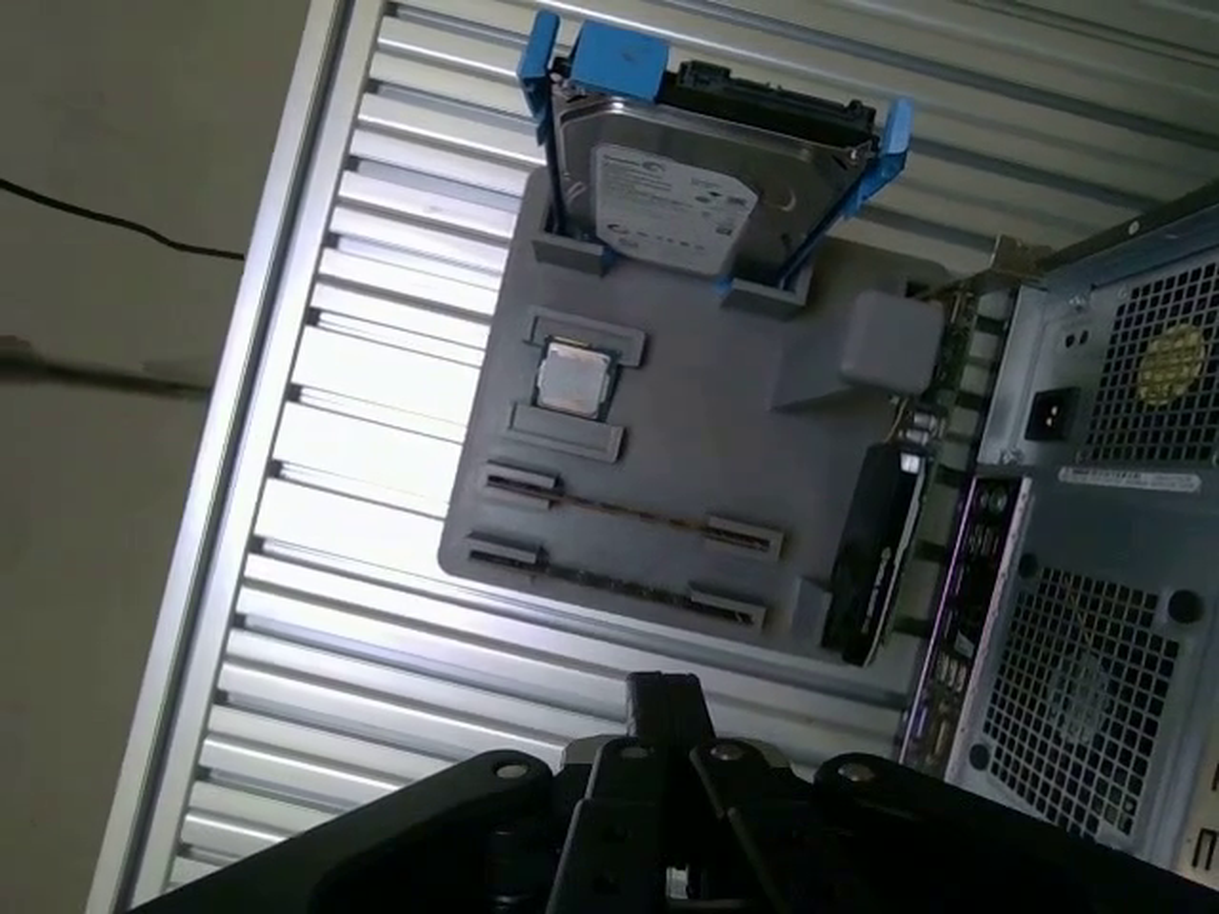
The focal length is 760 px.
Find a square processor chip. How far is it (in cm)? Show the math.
Position in the image: (574, 377)
Opposite edges: (540, 369), (611, 391)
Apparent size = √((611 − 540)² + (391 − 369)²) = 74 px
Physical size ≈ 3.5 cm
Depth = focal length × physical size / apparent size = 760 × 3.5 / 74 = 35.9 cm
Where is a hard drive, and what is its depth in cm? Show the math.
Position in the image: (696, 179)
Opposite edges: (539, 120), (858, 205)
Apparent size = √((858 − 539)² + (205 − 120)²) = 330 px
Physical size ≈ 10.9 cm
Depth = focal length × physical size / apparent size = 760 × 10.9 / 330 = 25.1 cm
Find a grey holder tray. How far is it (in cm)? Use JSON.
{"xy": [762, 457], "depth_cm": 36.8}
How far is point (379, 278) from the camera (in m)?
0.372
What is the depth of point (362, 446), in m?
0.373
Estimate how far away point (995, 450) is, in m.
0.365
